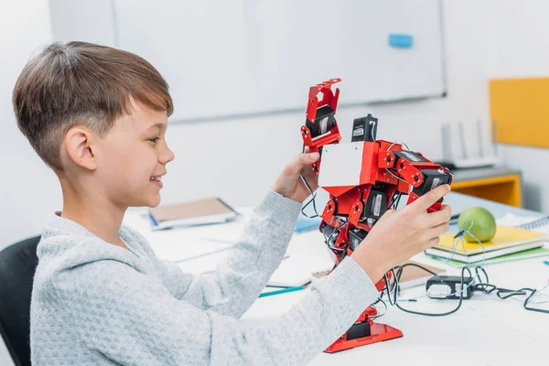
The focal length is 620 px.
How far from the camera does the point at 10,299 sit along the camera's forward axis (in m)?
1.11

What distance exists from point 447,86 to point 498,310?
2.63 meters

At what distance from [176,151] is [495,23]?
6.56 ft

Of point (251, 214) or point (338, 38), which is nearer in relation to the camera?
point (251, 214)

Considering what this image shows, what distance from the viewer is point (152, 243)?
6.12 ft

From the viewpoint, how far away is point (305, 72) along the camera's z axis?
10.7ft

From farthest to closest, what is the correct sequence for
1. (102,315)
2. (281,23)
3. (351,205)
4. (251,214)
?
(281,23) → (251,214) → (351,205) → (102,315)

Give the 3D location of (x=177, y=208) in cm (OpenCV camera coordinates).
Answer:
(-35, 9, 223)

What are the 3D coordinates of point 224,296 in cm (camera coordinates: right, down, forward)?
(-10, 22, 122)

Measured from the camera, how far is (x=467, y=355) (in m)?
0.99

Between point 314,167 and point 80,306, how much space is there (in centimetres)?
54

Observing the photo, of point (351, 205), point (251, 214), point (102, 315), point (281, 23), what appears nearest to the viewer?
point (102, 315)

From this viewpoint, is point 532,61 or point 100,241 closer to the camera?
point 100,241

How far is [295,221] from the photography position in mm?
1257

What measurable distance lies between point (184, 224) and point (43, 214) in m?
0.97

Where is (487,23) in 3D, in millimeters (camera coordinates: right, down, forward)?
(1249, -937, 3613)

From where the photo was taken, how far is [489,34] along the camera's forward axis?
3625 mm

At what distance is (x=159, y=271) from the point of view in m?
1.17

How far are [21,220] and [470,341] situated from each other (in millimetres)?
2186

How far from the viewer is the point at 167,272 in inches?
46.9

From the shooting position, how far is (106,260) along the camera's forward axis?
86 centimetres

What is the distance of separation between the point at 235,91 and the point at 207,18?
0.39 metres

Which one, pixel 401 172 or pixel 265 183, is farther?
pixel 265 183
